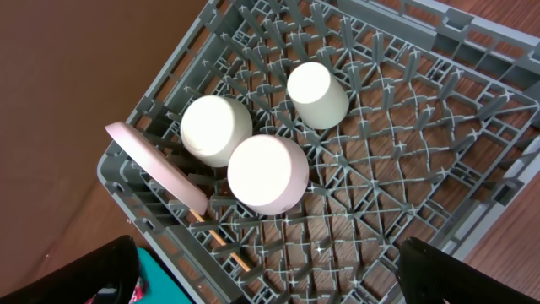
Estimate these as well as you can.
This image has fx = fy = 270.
Which is closest to the camera between the grey rack and the wooden stick?
The grey rack.
need width of the cup at (317, 94)
A rough figure will do.
6 cm.
What's the distance from my viewpoint to the cup at (317, 94)? A rough figure will do.
34 cm.
need distance the cup at (317, 94) to the grey rack at (481, 83)
A rough figure will do.
23 cm.
Report the longest visible dimension of the cup at (317, 94). A rough figure will do.
10 cm.
